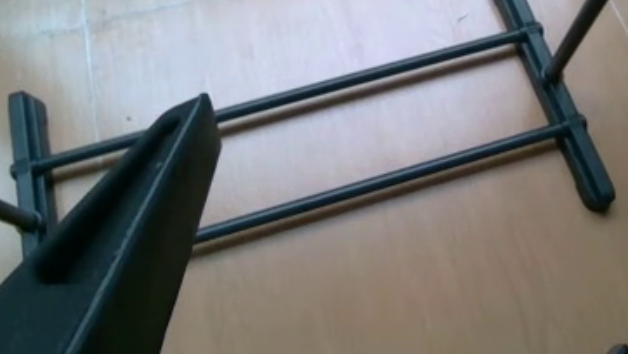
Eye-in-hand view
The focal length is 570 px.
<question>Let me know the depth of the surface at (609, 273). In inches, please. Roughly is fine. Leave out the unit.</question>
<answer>29</answer>
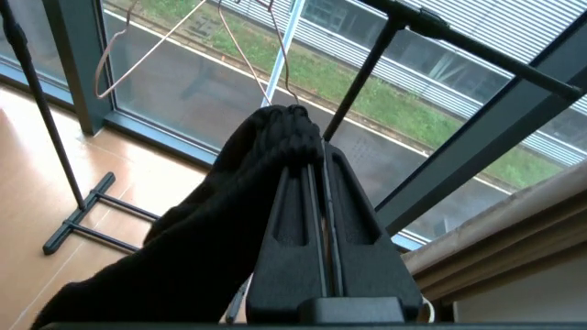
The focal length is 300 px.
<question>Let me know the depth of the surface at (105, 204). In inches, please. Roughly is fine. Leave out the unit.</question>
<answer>49</answer>
